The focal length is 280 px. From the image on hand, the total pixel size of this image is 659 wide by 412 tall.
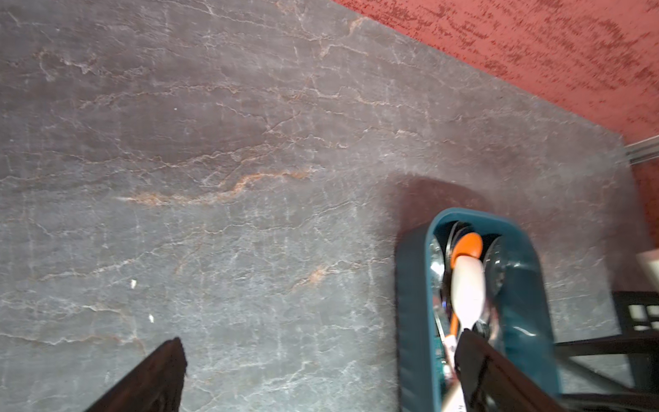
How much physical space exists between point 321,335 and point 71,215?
0.23 m

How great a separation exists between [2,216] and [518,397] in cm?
30.9

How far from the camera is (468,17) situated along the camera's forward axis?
41.3cm

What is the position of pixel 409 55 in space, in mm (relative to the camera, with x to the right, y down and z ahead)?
(120, -213, 421)

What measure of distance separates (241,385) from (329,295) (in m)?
0.10

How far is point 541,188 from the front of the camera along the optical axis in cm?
47.9

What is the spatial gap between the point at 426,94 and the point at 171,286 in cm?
39.3

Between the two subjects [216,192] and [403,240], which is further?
[403,240]

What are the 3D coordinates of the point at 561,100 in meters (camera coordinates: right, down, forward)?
(0.455, -0.195, 0.560)

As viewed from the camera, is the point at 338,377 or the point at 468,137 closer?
the point at 338,377

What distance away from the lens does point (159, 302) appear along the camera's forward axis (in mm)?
227

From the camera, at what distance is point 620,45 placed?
0.44m

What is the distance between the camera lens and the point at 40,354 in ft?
0.63

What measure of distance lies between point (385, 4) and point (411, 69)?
96 millimetres

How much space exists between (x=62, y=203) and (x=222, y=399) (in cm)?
18.9

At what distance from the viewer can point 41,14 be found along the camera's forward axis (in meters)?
0.23

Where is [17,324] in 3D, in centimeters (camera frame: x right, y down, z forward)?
(-21.2, 7.5, 19.1)

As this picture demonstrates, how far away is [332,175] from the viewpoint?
1.045 feet

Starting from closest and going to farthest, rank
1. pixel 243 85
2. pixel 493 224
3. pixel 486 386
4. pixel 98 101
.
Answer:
pixel 486 386
pixel 98 101
pixel 243 85
pixel 493 224

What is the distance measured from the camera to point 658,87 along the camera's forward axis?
51.1cm

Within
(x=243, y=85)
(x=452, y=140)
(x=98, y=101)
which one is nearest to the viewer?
(x=98, y=101)

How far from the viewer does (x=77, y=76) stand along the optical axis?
23.6 cm

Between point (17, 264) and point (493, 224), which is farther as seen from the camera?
point (493, 224)
